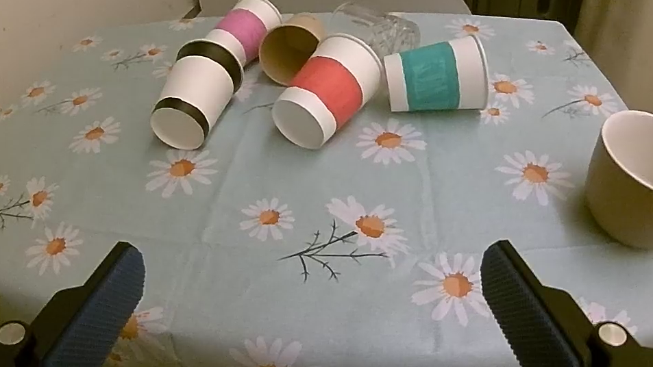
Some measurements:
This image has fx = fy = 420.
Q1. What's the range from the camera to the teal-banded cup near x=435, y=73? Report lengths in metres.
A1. Depth: 0.357 m.

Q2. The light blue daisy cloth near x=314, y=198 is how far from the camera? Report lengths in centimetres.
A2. Depth: 32.0 cm.

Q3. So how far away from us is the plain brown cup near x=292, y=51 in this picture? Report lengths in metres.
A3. It's 0.456 m away.

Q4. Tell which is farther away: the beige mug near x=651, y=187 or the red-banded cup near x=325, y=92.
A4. The red-banded cup, I'd say.

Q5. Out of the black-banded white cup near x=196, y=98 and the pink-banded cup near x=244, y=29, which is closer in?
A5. That would be the black-banded white cup.

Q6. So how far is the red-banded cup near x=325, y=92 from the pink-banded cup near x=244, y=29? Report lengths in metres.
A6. Best guess: 0.170 m.

